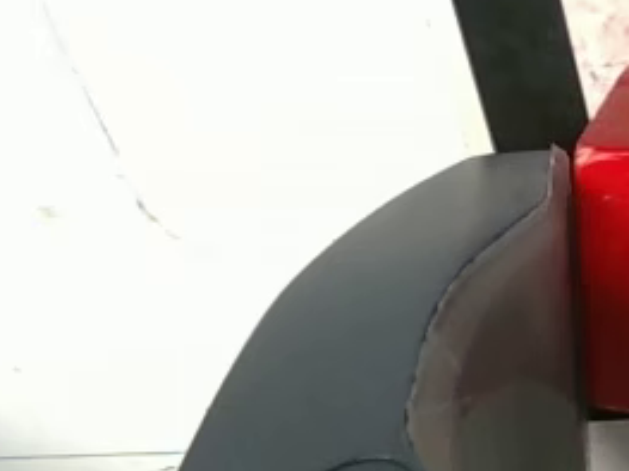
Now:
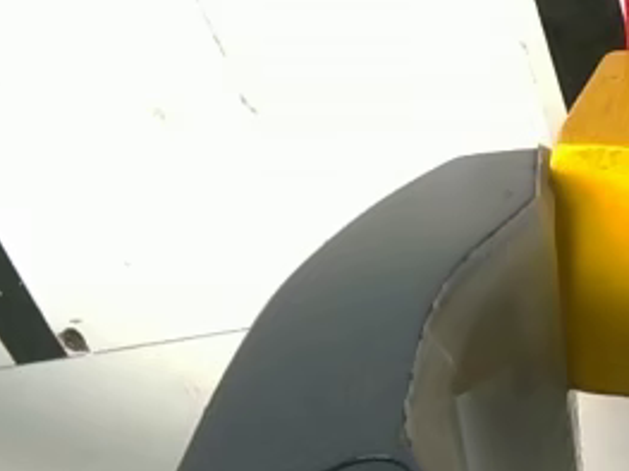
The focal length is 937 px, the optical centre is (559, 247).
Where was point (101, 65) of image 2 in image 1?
out of view
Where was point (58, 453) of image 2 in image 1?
out of view
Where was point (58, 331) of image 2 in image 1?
out of view
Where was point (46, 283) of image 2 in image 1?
out of view
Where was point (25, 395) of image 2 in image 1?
out of view
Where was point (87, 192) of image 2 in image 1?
out of view
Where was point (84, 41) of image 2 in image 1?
out of view
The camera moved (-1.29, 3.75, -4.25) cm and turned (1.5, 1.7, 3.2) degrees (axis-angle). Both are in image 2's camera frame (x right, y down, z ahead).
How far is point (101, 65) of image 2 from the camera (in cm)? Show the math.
Match in image 1: out of view, so can't triangulate
Depth by eye ~ 23.1 cm
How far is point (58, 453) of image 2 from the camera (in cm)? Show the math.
Match in image 1: out of view, so can't triangulate
Depth by eye ~ 29.7 cm
